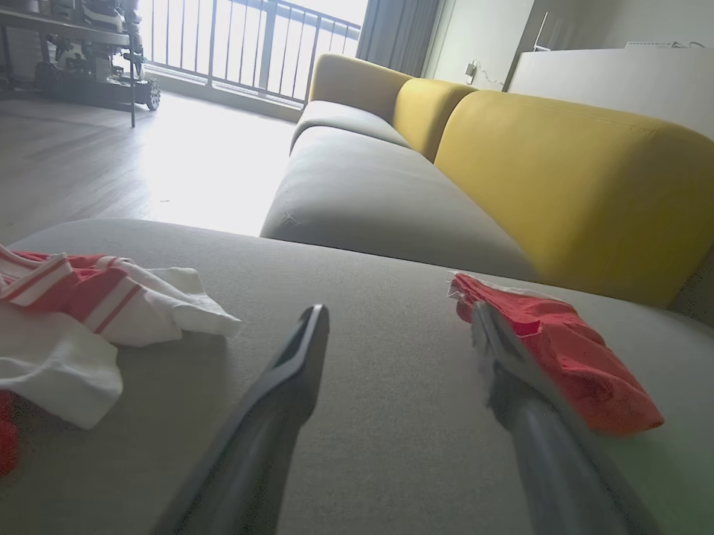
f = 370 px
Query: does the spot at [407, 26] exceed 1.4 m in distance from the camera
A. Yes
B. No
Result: A.
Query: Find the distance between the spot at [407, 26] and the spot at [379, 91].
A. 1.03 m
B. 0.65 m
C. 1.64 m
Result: A.
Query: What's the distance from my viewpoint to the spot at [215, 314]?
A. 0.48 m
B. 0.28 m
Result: B.
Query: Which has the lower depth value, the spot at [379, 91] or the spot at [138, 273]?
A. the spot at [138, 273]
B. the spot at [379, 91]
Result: A.
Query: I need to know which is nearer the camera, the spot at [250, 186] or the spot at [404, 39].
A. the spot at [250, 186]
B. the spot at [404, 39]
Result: A.
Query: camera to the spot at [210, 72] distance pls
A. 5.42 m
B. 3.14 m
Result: B.
